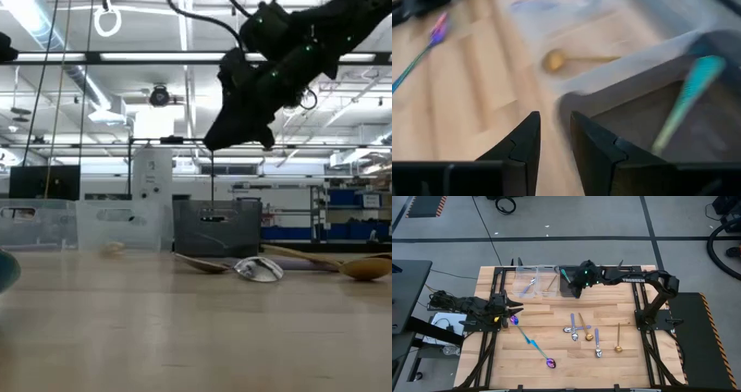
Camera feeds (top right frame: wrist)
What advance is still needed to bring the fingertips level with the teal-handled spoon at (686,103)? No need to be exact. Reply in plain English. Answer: Estimated 106 mm.
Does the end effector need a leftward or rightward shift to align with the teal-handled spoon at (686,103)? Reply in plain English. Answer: I'm going with right.
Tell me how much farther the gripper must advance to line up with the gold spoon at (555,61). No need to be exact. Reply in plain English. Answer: 217 mm.
